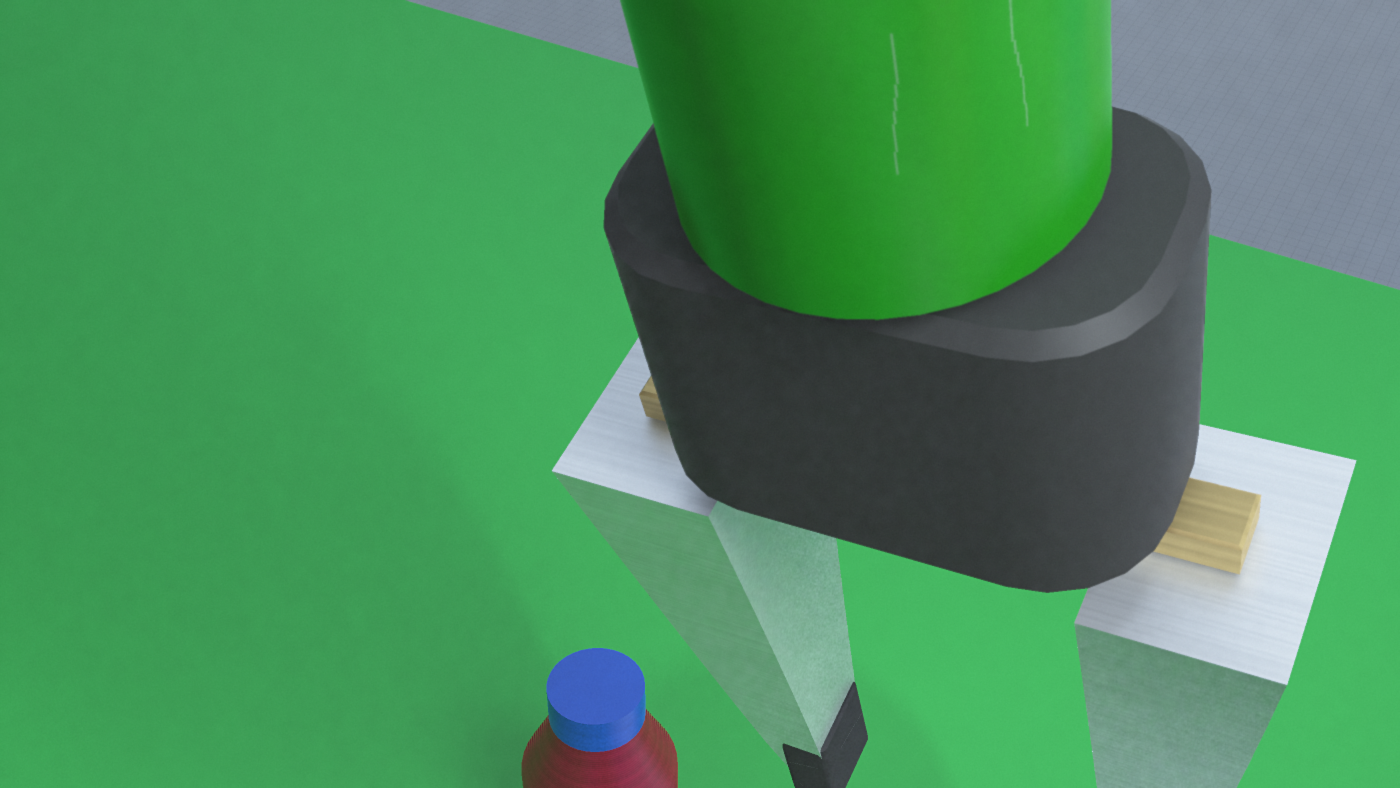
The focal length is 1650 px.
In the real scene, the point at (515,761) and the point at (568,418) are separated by 20.2 cm, point to point.
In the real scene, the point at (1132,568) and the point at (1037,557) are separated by 2.1 cm, point to point.
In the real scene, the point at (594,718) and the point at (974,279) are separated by 34.6 cm, point to point.
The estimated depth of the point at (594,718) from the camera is 49.1 cm.
